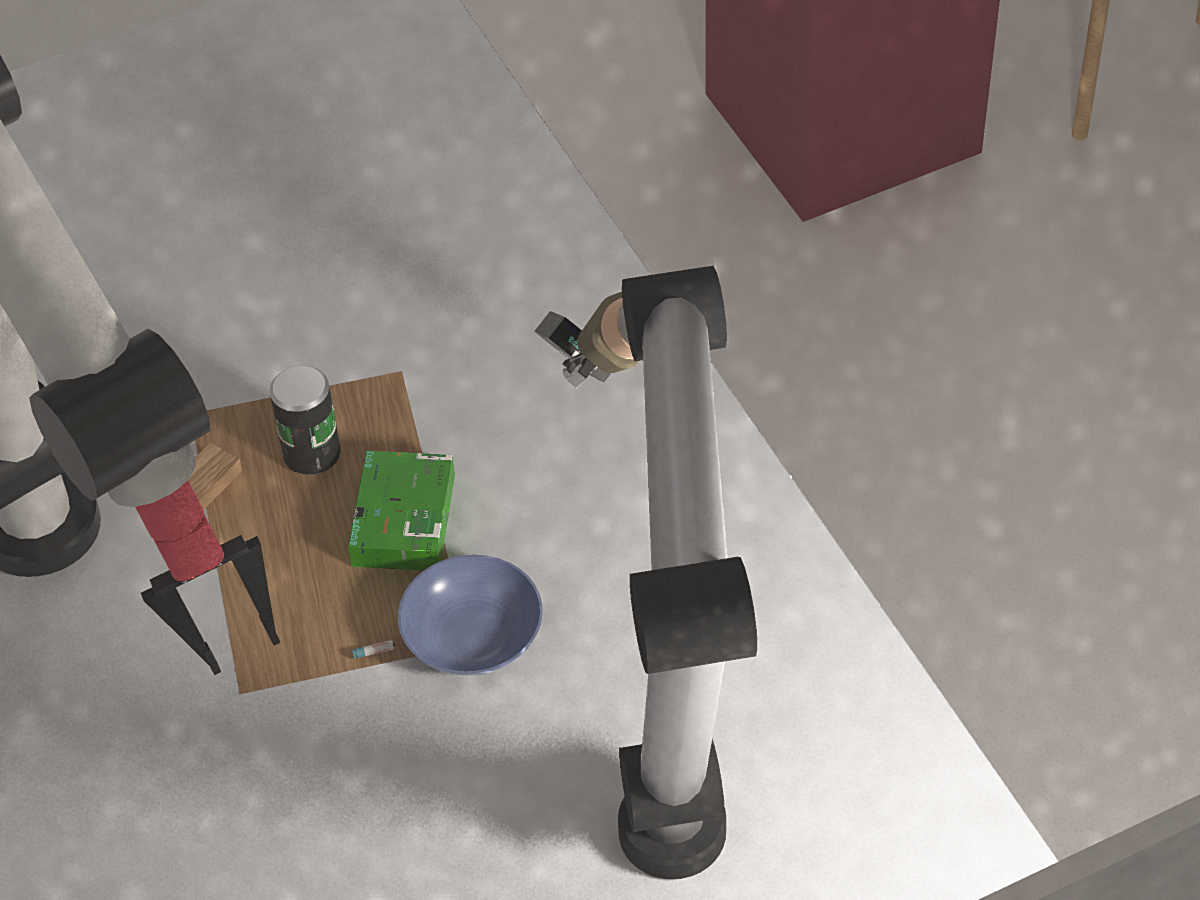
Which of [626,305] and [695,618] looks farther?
[626,305]

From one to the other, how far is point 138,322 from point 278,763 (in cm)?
65.8

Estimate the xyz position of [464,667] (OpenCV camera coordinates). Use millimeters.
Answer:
(-144, 232, 2692)

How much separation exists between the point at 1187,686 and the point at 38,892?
5.906 feet

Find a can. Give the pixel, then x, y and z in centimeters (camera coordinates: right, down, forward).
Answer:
(305, 420), at (-32.6, -3.3, 279.4)

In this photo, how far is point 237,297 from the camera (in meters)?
3.050

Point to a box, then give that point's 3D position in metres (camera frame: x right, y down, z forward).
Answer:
(401, 510), at (-0.219, 0.067, 2.791)

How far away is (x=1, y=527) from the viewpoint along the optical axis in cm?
279.7

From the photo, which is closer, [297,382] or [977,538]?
[297,382]

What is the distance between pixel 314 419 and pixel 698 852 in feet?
2.179

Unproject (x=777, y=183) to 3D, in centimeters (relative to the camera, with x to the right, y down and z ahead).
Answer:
(30.2, -45.3, 429.7)

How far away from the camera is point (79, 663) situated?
2723 mm

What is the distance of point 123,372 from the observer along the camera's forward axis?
2140mm

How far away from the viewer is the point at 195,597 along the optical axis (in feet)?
9.096

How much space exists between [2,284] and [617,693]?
84.2 centimetres

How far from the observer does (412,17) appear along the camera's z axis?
132.10 inches

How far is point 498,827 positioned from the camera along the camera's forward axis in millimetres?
2579

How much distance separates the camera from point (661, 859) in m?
2.510

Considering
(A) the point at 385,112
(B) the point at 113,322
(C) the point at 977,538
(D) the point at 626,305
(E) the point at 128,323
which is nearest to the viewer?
(B) the point at 113,322
